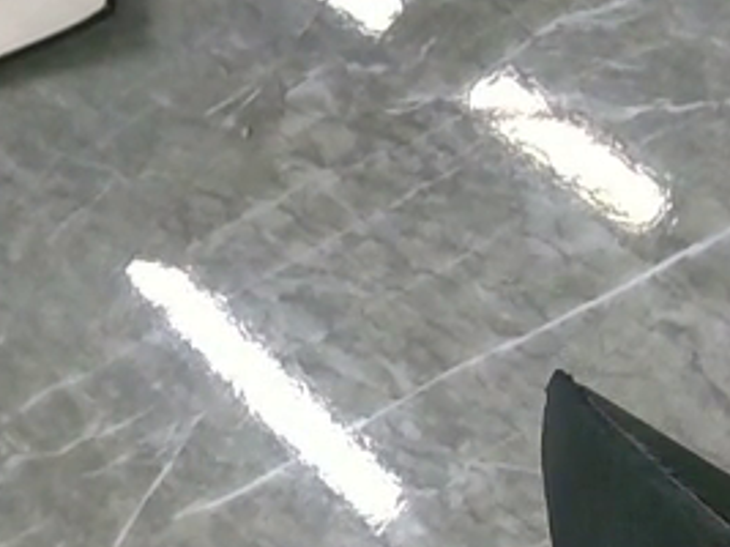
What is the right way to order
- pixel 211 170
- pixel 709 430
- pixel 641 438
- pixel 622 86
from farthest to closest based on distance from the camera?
pixel 211 170 > pixel 622 86 > pixel 709 430 > pixel 641 438

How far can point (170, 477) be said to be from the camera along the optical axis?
0.475 metres

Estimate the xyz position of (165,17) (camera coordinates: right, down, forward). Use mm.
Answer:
(-95, -122, 505)

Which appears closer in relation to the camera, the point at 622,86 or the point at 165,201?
the point at 622,86

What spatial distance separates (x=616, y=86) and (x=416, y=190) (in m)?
0.089

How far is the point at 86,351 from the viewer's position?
49.7 cm

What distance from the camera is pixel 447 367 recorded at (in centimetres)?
43.9

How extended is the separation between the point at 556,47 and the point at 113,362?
0.787ft

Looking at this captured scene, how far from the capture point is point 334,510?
44.7 cm

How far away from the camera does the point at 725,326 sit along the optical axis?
15.97 inches

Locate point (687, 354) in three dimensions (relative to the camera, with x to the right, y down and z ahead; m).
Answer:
(0.119, 0.030, 0.409)

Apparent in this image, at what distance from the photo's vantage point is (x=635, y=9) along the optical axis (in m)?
0.431

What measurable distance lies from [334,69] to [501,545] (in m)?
0.211

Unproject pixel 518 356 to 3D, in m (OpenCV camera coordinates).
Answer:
(0.060, 0.033, 0.430)

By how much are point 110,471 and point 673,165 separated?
0.906 ft

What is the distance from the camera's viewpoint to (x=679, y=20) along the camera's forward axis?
1.393 ft

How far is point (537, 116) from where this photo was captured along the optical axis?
0.439 meters

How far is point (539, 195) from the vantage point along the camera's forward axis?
43.5cm

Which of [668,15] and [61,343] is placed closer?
[668,15]

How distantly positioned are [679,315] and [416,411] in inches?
4.27

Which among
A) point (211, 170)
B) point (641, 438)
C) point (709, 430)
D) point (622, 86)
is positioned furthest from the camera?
point (211, 170)

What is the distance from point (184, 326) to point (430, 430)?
12.3 centimetres
